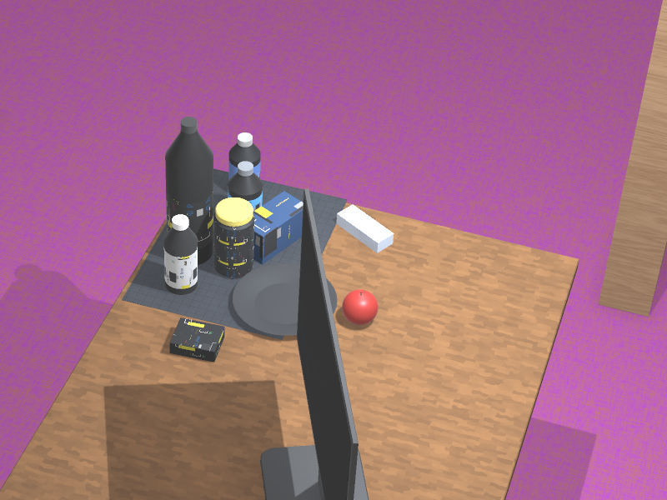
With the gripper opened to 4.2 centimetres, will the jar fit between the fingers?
No.
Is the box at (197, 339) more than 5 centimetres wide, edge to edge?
Yes.
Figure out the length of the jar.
15 centimetres.
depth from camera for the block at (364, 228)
328 centimetres.
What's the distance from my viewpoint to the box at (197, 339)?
303 centimetres.
